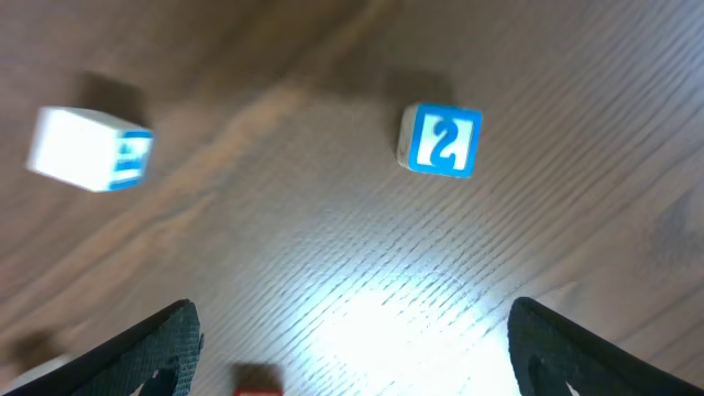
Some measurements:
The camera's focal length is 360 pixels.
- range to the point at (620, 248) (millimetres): 202
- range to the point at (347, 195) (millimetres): 192
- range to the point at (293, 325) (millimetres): 204
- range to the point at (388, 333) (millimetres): 207
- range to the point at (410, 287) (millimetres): 202
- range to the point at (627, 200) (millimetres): 197
